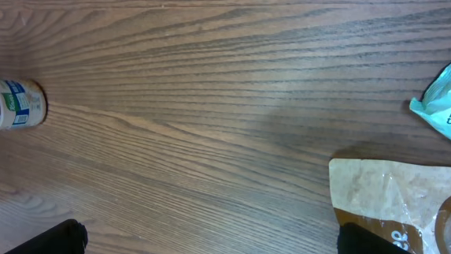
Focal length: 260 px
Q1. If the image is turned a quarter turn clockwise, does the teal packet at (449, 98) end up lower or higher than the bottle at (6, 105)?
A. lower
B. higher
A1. A

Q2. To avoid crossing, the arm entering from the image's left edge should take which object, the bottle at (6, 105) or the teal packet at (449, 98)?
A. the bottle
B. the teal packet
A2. A

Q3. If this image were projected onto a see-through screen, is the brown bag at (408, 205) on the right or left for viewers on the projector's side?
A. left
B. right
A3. B

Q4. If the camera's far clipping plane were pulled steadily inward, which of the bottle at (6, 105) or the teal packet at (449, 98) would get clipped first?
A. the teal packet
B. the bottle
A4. B

